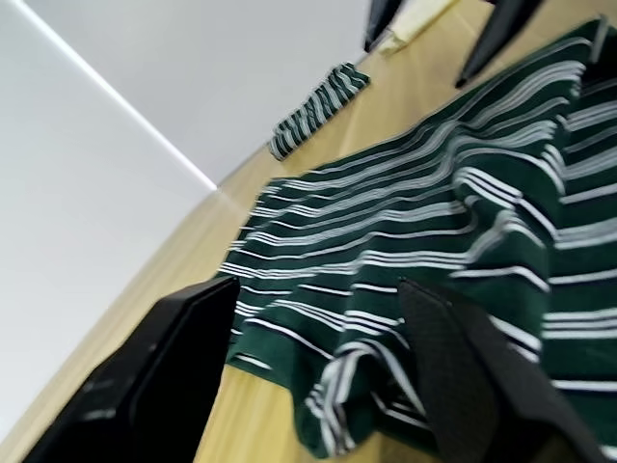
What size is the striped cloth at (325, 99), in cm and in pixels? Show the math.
Physical span ≈ 21.0 cm
Edges: (271, 151), (356, 70)
Span in pixels = √((356 - 271)² + (151 - 70)²) = 117 px
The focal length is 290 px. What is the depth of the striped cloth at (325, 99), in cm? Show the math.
Distance = focal length × physical span / span in pixels = 290 × 21.0 / 117 = 52.1 cm
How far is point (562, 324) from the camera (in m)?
0.095
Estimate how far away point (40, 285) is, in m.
0.550
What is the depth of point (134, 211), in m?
0.740
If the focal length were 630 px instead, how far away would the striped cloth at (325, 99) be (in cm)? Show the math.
Distance = focal length × physical span / span in pixels = 630 × 21.0 / 117 = 113.1 cm
